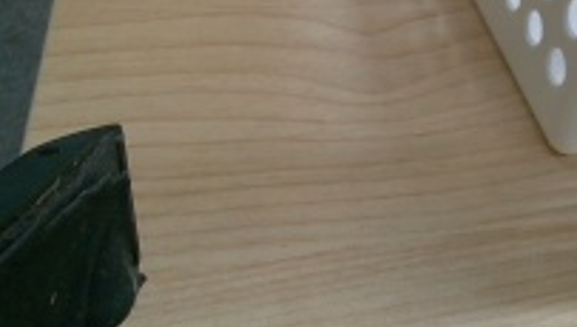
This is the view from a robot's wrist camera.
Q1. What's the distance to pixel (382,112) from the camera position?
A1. 165 millimeters

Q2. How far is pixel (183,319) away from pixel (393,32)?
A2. 106 millimeters

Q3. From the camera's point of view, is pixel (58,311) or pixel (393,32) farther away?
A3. pixel (393,32)

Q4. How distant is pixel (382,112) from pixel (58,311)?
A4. 108 millimeters

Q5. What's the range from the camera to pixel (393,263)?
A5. 137 millimeters

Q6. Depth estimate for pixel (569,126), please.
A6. 146 millimeters

